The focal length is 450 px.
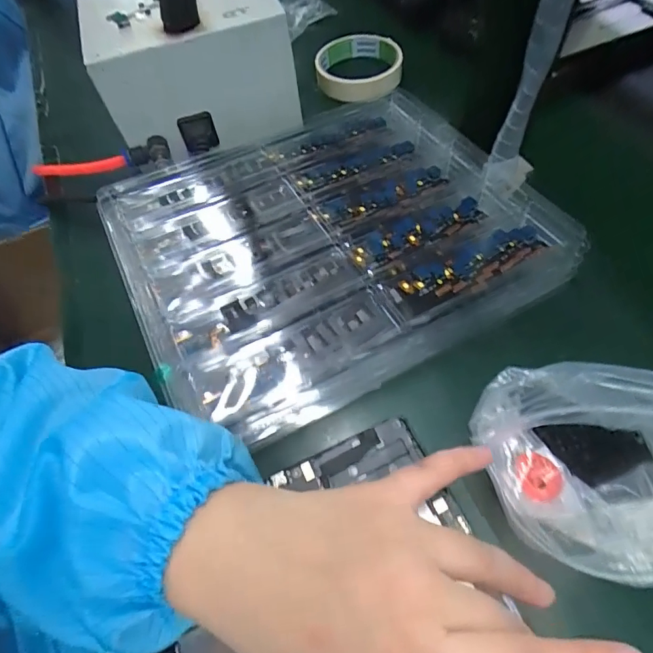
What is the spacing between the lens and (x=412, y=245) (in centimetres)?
31.2

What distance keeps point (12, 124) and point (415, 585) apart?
0.827 m

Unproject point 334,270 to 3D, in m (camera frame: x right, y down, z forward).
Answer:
(0.005, -0.037, 0.297)

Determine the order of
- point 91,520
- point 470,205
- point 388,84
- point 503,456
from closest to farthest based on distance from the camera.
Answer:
point 91,520 < point 503,456 < point 470,205 < point 388,84

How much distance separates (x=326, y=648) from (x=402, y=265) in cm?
21.4

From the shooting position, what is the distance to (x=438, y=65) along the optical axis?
1.810 feet

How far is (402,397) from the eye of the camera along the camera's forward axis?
0.989ft

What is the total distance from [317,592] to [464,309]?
0.187 meters

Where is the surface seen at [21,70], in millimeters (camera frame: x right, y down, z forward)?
(-431, -362, 626)

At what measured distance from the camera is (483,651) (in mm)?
154

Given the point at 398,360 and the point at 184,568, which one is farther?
the point at 398,360

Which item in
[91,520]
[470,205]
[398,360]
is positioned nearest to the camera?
[91,520]

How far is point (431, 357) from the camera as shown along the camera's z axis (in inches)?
11.65

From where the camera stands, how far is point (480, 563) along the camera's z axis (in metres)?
0.182

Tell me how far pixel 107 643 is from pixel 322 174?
0.311m

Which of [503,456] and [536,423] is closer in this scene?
[536,423]

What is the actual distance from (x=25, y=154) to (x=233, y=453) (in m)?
0.730

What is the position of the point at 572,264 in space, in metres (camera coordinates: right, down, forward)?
(0.163, -0.041, 0.297)

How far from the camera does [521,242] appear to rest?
0.305 m

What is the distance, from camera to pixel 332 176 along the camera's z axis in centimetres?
35.4

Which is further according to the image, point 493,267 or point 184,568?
point 493,267

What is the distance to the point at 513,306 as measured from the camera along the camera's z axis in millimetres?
303

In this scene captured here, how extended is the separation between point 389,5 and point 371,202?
14.90 inches
